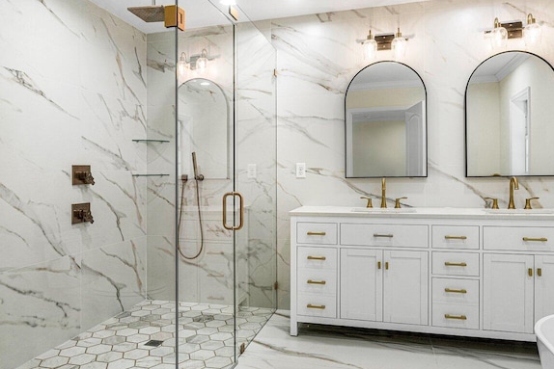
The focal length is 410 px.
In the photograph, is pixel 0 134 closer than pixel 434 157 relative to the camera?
Yes

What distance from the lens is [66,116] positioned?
1.47 m

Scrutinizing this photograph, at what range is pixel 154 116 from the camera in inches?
64.0

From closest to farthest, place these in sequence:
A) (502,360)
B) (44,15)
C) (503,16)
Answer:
1. (44,15)
2. (502,360)
3. (503,16)

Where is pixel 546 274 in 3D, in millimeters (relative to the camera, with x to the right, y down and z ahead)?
(1661, 552, 2556)

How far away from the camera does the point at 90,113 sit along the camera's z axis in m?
1.52

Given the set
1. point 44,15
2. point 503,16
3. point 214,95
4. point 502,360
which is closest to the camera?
point 44,15

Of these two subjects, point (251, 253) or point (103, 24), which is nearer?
point (103, 24)

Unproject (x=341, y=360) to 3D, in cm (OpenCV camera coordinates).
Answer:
(40, 110, 257)

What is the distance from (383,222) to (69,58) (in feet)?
6.93

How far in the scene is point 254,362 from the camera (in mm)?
2537

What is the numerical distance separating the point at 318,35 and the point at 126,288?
2.59 metres

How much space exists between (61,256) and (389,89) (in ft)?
8.60

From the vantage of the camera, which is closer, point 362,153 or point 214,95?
point 214,95

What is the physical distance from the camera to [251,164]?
2787mm

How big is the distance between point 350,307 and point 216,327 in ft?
3.51

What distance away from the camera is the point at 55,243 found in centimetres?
149

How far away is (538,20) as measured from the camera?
2.98 metres

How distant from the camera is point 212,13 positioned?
6.95 ft

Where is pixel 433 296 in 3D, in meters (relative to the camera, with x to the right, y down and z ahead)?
(1.03, 0.74, 2.72)

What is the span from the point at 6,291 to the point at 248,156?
1.59m

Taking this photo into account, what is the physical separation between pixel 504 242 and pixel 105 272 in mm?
2349

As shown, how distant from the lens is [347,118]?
10.9 feet
